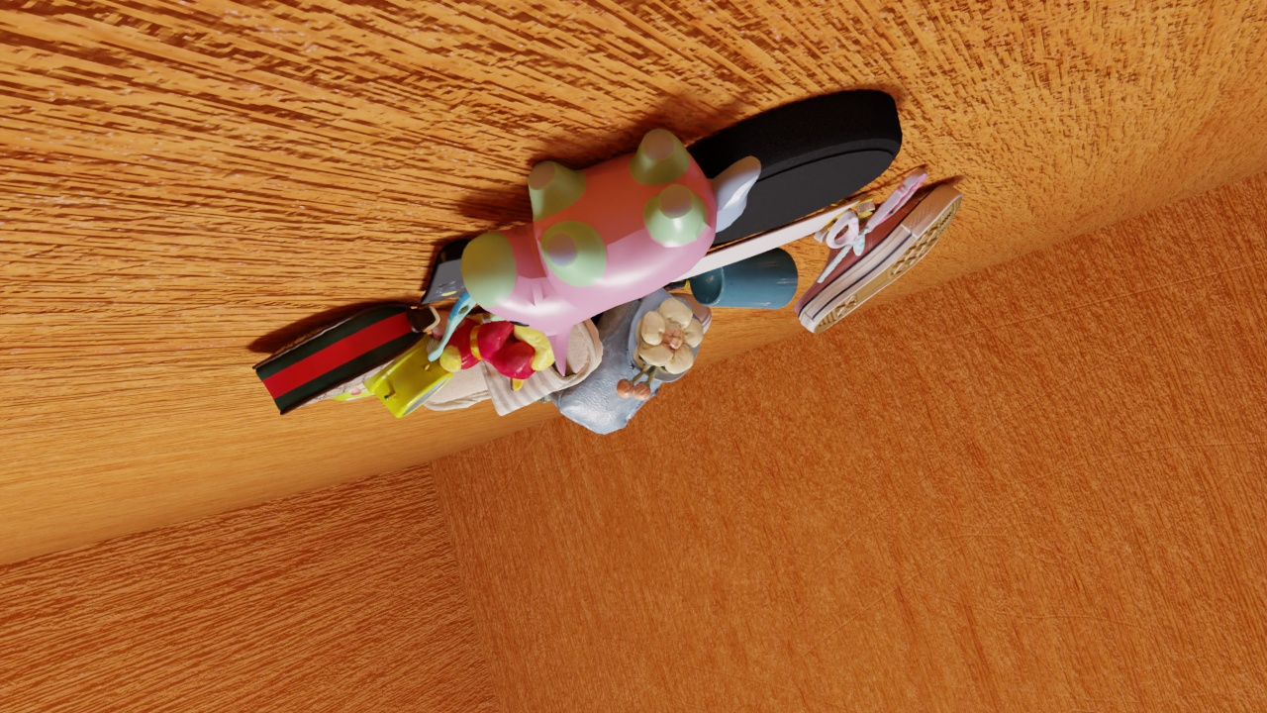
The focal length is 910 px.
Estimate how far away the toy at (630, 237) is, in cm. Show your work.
Edge pixels: (749, 157), (559, 373)
Real size parallel to the image plane ≈ 19.9 cm
Size in the image = √((749 - 559)² + (373 - 157)²) = 288 px
Distance = focal length × real size / size in the image = 910 × 19.9 / 288 = 62.9 cm
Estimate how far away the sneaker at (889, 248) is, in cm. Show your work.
Edge pixels: (802, 325), (959, 191)
Real size parallel to the image plane ≈ 25.2 cm
Size in the image = √((959 - 802)² + (325 - 191)²) = 206 px
Distance = focal length × real size / size in the image = 910 × 25.2 / 206 = 111.3 cm
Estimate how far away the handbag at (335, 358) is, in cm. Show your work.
Edge pixels: (268, 394), (434, 309)
Real size parallel to the image plane ≈ 17.3 cm
Size in the image = √((434 - 268)² + (394 - 309)²) = 186 px
Distance = focal length × real size / size in the image = 910 × 17.3 / 186 = 84.6 cm
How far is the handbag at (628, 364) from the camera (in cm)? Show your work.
Edge pixels: (686, 294), (595, 433)
Real size parallel to the image plane ≈ 19.1 cm
Size in the image = √((686 - 595)² + (433 - 294)²) = 166 px
Distance = focal length × real size / size in the image = 910 × 19.1 / 166 = 104.7 cm
